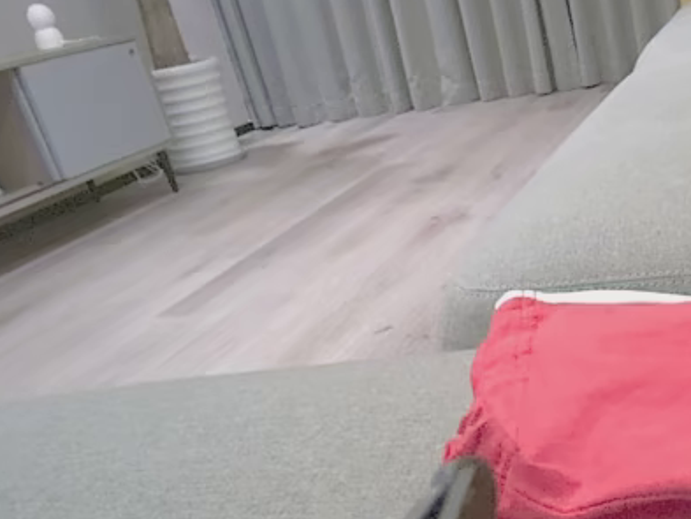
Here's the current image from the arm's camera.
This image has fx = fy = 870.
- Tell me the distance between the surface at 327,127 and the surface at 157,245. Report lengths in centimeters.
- ~155.6cm
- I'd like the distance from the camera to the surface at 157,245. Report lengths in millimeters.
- 2647mm, roughly.
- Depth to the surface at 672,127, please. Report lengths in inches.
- About 33.9in from the camera.
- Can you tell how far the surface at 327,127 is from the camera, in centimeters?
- Close to 405.2cm.
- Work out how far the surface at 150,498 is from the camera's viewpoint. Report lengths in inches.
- 15.0in.
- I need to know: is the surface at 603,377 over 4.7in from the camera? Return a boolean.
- True
